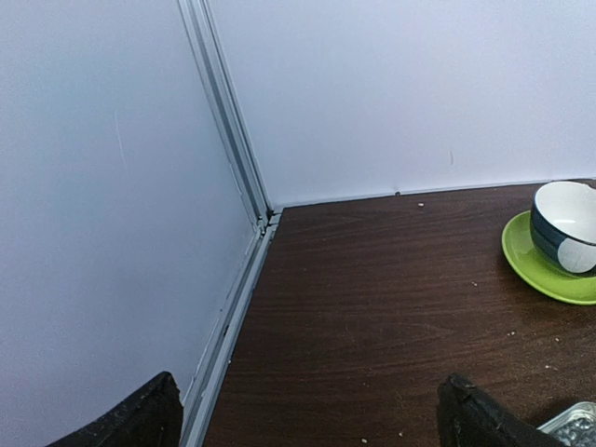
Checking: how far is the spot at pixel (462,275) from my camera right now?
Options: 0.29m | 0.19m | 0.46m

0.29m

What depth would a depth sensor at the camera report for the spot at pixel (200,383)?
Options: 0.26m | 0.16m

0.26m

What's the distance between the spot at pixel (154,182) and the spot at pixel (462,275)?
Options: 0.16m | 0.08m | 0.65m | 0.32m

0.32m

